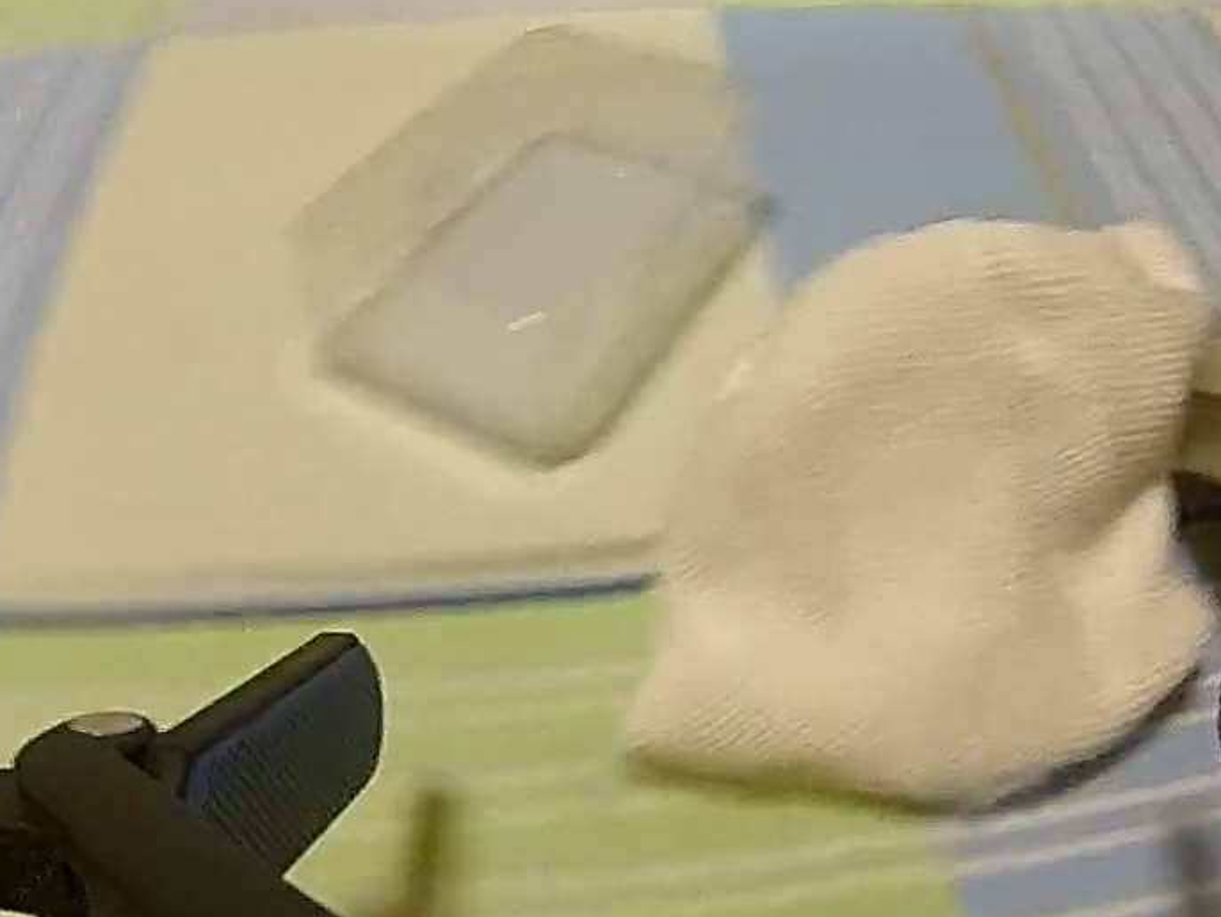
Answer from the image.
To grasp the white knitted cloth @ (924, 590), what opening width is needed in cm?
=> 7.4
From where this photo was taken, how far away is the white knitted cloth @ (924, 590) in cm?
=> 18.1
